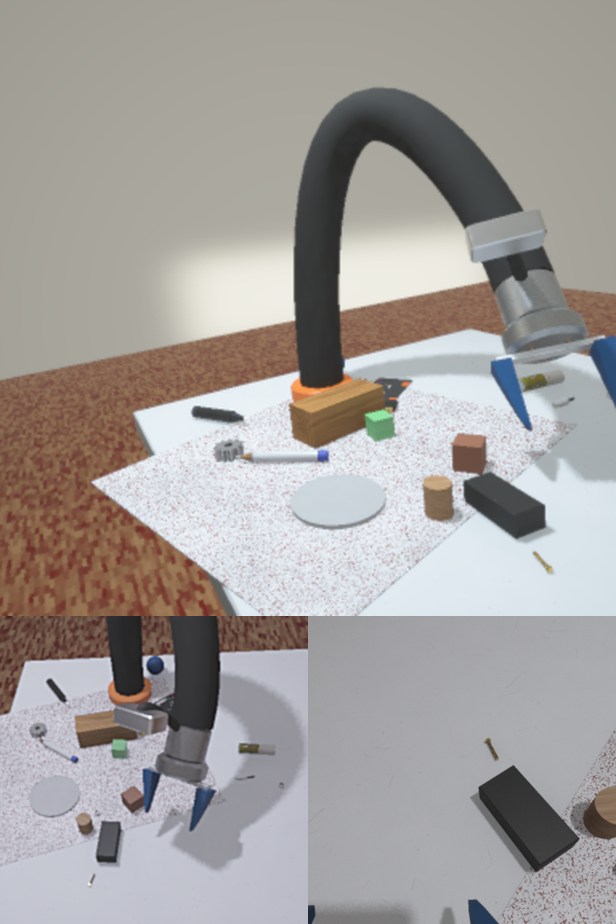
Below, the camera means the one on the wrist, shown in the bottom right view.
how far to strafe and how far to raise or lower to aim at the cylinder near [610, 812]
Right 4.9 inches, then up 1.4 inches
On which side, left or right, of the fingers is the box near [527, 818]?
Right
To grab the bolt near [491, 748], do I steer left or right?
Right
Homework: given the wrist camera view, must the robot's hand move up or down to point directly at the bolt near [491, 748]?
Up
